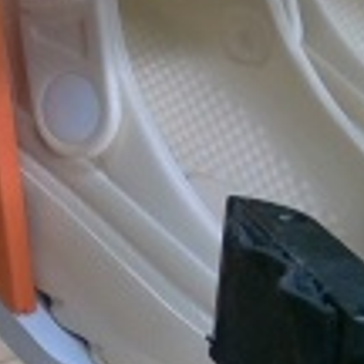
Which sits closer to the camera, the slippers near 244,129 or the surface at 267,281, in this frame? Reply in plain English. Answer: In this photo, of the slippers near 244,129 and the surface at 267,281, the one closer to the camera is the surface at 267,281.
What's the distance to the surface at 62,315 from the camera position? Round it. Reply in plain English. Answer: From the viewpoint of this photo, the surface at 62,315 is 20 cm away.
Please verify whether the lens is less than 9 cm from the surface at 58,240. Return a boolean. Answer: False
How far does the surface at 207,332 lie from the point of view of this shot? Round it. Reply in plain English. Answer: Seen from the camera, the surface at 207,332 lies at a depth of 17 cm.
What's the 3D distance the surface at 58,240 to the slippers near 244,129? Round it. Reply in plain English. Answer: As the crow flies, the surface at 58,240 to the slippers near 244,129 is 7 cm.
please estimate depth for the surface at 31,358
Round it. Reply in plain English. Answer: The depth of the surface at 31,358 is 20 cm.
